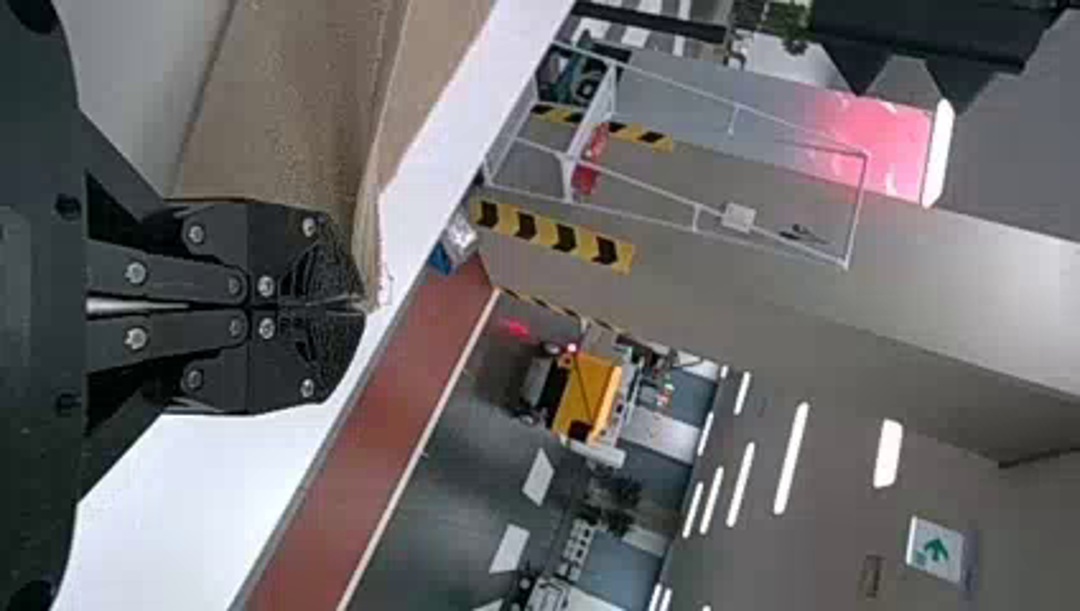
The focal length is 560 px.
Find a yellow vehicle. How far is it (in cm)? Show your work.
Position in the image: (571, 380)
Endpoints: (556, 430), (584, 354)
Size in pixels = √((584 - 556)² + (430 - 354)²) = 81 px
Physical size ≈ 70.1 cm
Distance = focal length × physical size / size in pixels = 560 × 70.1 / 81 = 484.6 cm
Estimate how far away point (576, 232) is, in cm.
239.1
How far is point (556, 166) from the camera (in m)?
2.54
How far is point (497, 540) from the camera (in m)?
6.03
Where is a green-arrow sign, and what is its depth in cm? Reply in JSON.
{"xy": [936, 548], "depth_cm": 256.8}
